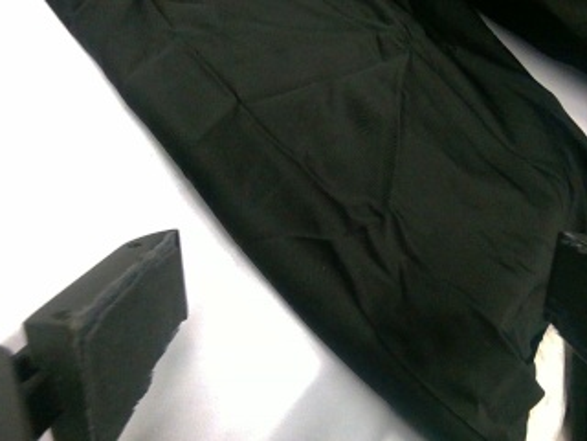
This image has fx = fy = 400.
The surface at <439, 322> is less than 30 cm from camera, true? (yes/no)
yes

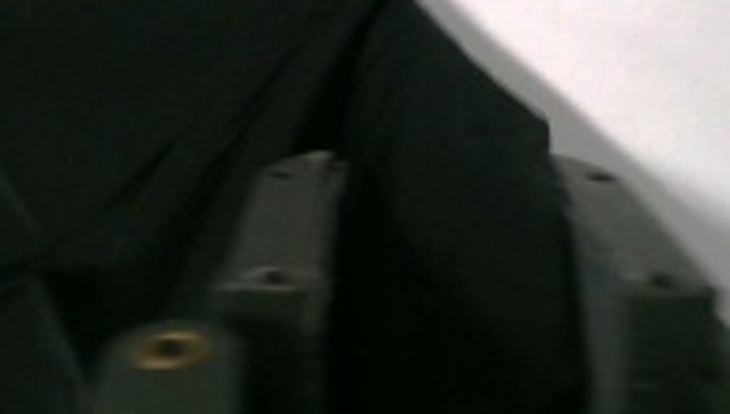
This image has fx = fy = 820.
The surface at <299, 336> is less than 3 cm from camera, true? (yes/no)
no

